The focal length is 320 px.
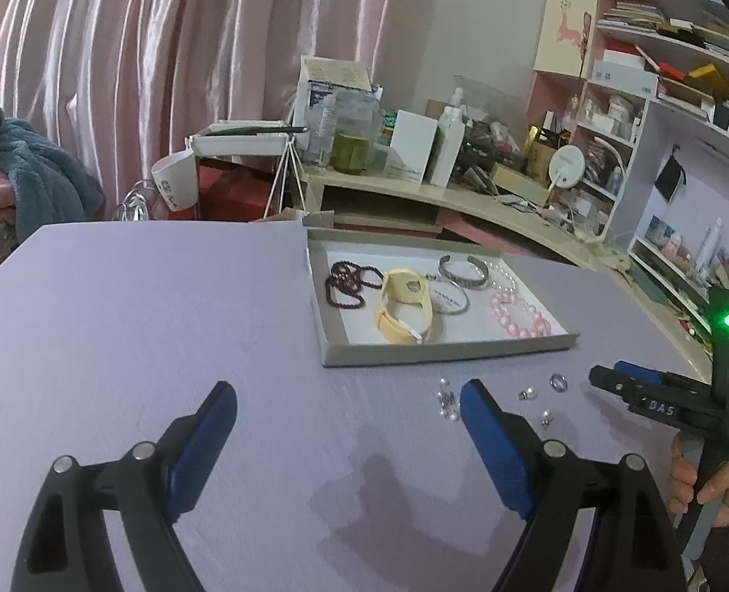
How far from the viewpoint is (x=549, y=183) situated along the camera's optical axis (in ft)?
3.231

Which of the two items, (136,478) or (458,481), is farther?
(458,481)

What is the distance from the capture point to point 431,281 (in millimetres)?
379

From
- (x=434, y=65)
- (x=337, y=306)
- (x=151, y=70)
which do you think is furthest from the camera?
(x=434, y=65)

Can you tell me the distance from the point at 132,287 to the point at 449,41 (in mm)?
1223

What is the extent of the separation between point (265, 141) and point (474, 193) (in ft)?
2.095

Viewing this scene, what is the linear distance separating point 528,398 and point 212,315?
0.966ft

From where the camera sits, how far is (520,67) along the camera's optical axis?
3.097ft

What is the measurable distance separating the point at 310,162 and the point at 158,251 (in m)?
0.493

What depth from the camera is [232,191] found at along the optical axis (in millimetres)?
668

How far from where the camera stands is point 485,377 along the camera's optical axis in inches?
10.48

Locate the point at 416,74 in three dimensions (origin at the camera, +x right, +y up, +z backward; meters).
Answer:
(0.194, 0.782, -0.920)

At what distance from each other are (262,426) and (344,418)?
5.6cm

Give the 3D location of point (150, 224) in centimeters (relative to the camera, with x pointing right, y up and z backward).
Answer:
(-29.6, 10.2, -36.3)

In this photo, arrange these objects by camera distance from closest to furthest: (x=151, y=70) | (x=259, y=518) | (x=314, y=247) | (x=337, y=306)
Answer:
(x=259, y=518)
(x=337, y=306)
(x=314, y=247)
(x=151, y=70)

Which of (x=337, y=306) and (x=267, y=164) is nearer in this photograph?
(x=337, y=306)

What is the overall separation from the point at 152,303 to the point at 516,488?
1.001 ft

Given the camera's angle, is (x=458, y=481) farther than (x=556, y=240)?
No

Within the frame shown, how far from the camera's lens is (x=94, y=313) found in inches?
8.60

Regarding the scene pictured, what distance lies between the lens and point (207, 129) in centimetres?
64.4

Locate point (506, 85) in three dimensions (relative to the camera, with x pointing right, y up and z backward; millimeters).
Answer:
(584, 850, -989)

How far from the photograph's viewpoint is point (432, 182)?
0.857 m

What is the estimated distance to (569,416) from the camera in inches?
9.49
